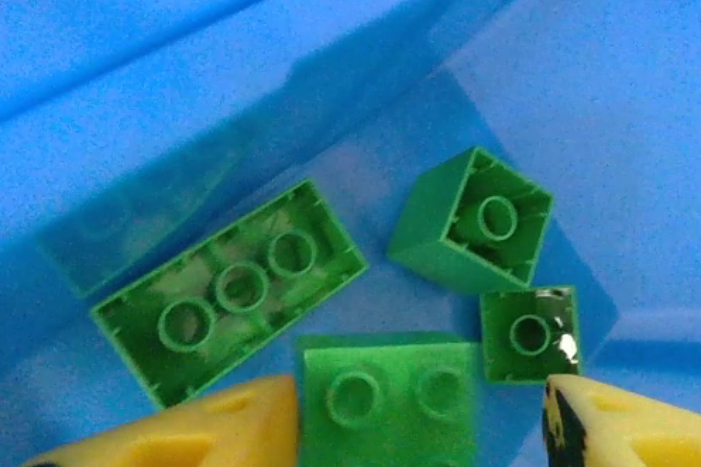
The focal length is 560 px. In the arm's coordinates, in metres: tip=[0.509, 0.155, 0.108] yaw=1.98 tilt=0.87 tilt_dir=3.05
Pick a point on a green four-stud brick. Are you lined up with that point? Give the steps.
Green four-stud brick: at (387, 442)
Spot straight below the gripper: (421, 405)
Error right in the image: about -0.005 m
Error up in the image: about -0.006 m
Image right, in the arm's axes = (cos(yaw), sin(yaw)) = (cos(1.98), sin(1.98)) = (-0.398, 0.917)
Image up, in the arm's axes = (-sin(yaw), cos(yaw)) = (-0.917, -0.398)
Move = error right * image right + error up * image up = -0.005 * (-0.398, 0.917) + (-0.006) * (-0.917, -0.398) = (0.007, -0.002) m
Goal = tip + move = (0.509, 0.155) + (0.007, -0.002) = (0.516, 0.153) m
Length of the move = sqrt(0.007^2 + (-0.002)^2) = 0.007 m
Lined up (within 0.02 m)? 0.007 < 0.02, so yes
